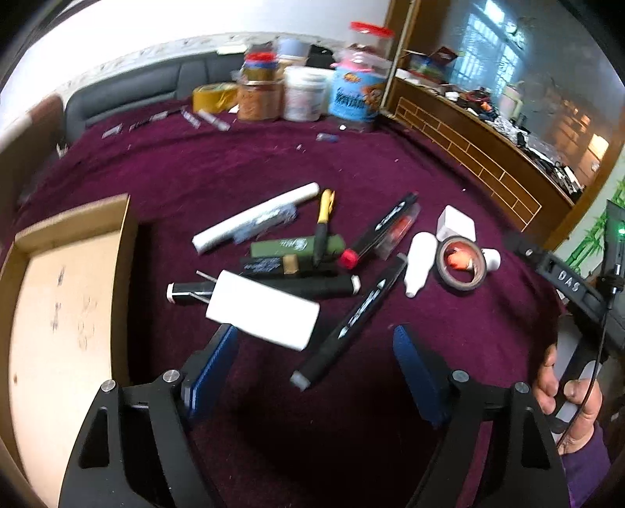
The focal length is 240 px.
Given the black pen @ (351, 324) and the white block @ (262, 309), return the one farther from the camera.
Probably the black pen.
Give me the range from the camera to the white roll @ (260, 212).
About 21.1 centimeters.
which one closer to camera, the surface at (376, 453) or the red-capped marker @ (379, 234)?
The closer one is the surface at (376, 453).
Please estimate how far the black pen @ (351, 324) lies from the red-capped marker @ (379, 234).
They're about 8.3 centimeters apart.
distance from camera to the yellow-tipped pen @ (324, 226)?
Estimated at 20.2 centimeters.
